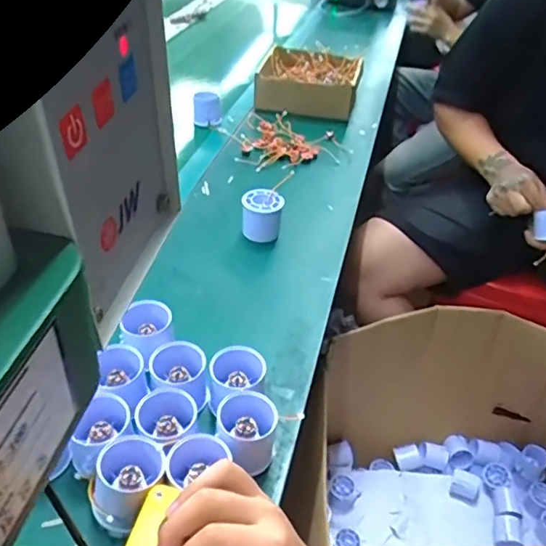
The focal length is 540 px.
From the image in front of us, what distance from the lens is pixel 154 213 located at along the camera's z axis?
0.220 m

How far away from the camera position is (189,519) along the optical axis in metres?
0.350

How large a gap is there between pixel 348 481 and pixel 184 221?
2.281 feet

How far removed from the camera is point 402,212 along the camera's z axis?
3.566ft

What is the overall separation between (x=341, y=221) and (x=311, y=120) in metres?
0.337

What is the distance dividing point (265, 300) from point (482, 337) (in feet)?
2.064

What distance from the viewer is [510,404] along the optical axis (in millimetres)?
1188

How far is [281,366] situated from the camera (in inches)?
22.52

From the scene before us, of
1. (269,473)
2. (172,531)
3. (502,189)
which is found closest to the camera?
(172,531)

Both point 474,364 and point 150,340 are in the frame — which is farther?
point 474,364

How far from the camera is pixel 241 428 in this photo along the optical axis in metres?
0.465

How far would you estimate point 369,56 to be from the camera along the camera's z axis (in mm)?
1339

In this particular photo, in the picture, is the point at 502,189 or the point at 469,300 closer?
the point at 502,189

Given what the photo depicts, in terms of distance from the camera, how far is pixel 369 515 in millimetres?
1089

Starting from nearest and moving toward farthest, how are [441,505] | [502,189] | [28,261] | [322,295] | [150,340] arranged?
[28,261], [150,340], [322,295], [502,189], [441,505]

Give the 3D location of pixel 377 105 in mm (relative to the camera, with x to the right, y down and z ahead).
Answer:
(204, -326, 1057)

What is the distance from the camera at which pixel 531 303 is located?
1066mm

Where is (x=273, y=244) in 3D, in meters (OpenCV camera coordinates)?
(0.000, -0.038, 0.724)

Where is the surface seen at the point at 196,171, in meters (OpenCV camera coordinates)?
(-0.124, -0.164, 0.875)

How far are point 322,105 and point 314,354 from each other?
1.931 feet

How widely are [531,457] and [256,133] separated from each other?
862 millimetres

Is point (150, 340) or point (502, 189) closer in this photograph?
point (150, 340)

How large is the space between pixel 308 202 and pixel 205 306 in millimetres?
261
